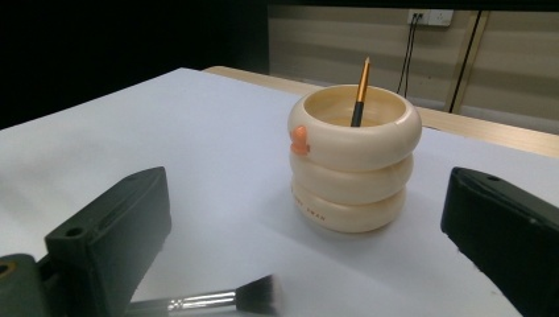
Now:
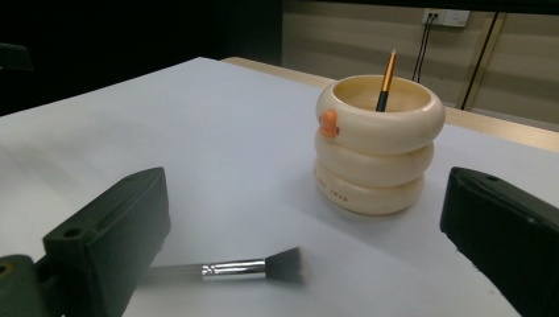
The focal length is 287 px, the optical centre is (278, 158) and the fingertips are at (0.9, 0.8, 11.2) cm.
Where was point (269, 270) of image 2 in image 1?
[240, 302]
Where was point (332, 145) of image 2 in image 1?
[306, 163]
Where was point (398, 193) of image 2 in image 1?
[378, 209]
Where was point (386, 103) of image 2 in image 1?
[362, 114]
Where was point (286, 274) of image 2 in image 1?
[258, 306]
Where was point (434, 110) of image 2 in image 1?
[409, 122]
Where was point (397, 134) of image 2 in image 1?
[371, 149]
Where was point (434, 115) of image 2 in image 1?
[408, 128]
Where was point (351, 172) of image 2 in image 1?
[327, 190]
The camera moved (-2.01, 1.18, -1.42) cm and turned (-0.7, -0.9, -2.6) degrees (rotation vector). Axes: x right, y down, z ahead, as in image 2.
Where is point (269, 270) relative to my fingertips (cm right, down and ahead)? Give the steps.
Match in image 1: (240, 302)
Lens distortion: small
Without the rotation = (240, 302) rotated by (0.7, 0.9, 2.6) degrees = (238, 296)
Shift in x = 238 - 269 = -31 px
Pixels from centre = 238 - 278 = -40 px
Depth = (focal length × move right - pixels from centre × move ahead) / shift = (287 × (-2.01) - (-40) × (-1.42)) / (-31) = (-576.87 - 56.8) / (-31) = -633.67 / (-31) = 20.4 cm
Right of the camera = (x - centre x) × depth / focal length = (269 - 278) × 20.4 / 287 = -0.6 cm
Down from the camera = (y - centre y) × depth / focal length = (270 - 158) × 20.4 / 287 = 8.0 cm
From the fingertips = (right, down, depth) - fingertips = (-0.6, 8.0, 20.4) - (0.9, 0.8, 11.2) = (-1.5, 7.2, 9.2) cm
Is that point where the fingertips would close? no
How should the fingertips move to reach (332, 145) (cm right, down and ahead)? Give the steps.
Match in image 1: (306, 163)
Lens distortion: small
Without the rotation = (306, 163) rotated by (0.7, 0.9, 2.6) degrees = (310, 161)
Shift in x = 310 - 332 = -22 px
Pixels from centre = 310 - 278 = 32 px
Depth = (focal length × move right - pixels from centre × move ahead) / shift = (287 × (-2.01) - 32 × (-1.42)) / (-22) = (-576.87 - (-45.44)) / (-22) = -531.43 / (-22) = 24.2 cm
Right of the camera = (x - centre x) × depth / focal length = (332 - 278) × 24.2 / 287 = 4.6 cm
Down from the camera = (y - centre y) × depth / focal length = (145 - 158) × 24.2 / 287 = -1.1 cm
From the fingertips = (right, down, depth) - fingertips = (4.6, -1.1, 24.2) - (0.9, 0.8, 11.2) = (3.7, -1.9, 13.0) cm
Is that point where the fingertips would close? no
